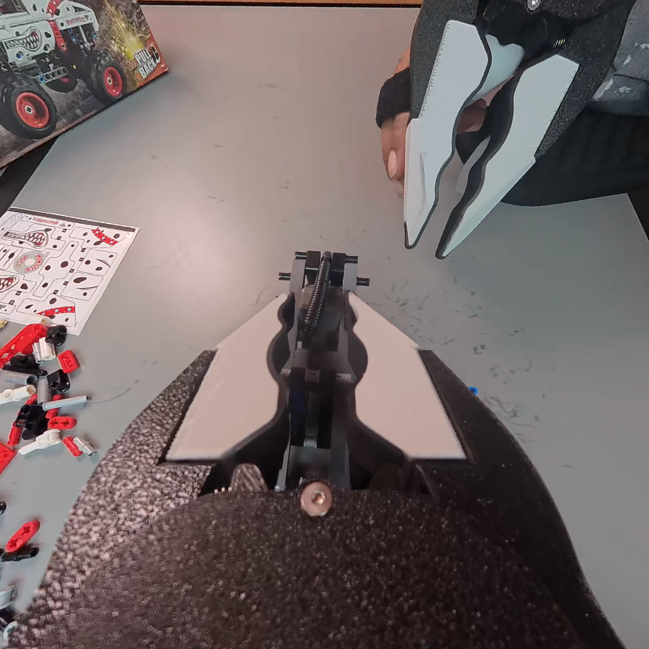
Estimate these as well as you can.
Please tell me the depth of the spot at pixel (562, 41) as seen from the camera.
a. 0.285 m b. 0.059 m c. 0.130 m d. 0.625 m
c. 0.130 m
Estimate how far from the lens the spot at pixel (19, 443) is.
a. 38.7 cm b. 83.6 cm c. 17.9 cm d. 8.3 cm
c. 17.9 cm
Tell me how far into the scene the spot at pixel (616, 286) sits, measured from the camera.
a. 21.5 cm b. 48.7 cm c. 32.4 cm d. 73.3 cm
a. 21.5 cm
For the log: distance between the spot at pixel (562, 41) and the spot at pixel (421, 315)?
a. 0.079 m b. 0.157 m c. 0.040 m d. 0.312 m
b. 0.157 m
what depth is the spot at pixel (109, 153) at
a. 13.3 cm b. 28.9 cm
b. 28.9 cm
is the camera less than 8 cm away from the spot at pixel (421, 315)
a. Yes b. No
b. No
